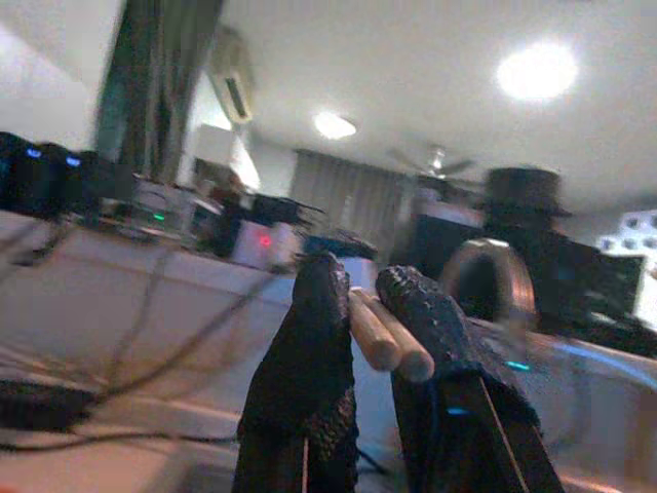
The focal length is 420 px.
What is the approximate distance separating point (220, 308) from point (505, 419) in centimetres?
50.8

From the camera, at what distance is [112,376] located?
532 mm

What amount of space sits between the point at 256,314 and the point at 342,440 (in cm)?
49.3

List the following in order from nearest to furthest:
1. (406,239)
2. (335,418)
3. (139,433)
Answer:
(335,418)
(139,433)
(406,239)

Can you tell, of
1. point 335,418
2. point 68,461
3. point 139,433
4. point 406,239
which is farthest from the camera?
point 406,239

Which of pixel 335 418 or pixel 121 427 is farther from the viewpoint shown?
pixel 121 427

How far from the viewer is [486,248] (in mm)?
425

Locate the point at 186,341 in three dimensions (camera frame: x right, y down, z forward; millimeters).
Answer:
(-187, 120, 537)

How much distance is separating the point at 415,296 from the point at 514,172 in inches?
30.74

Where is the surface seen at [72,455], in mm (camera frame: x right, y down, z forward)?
(-277, 221, 445)

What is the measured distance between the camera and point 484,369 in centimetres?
6.2

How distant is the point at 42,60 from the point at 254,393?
1189 mm

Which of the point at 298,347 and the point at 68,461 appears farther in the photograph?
the point at 68,461

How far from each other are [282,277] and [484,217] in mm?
404

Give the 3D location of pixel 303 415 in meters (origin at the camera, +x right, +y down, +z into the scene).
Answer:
(-0.004, 0.024, 0.060)

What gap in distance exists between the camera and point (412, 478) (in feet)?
0.215

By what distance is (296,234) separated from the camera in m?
0.584

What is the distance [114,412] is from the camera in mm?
524

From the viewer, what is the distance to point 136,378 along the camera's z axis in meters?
0.535

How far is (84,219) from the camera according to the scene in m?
0.491

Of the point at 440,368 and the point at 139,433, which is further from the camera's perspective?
the point at 139,433

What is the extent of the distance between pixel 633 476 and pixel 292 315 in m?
0.701

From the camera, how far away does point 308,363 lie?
0.066 m
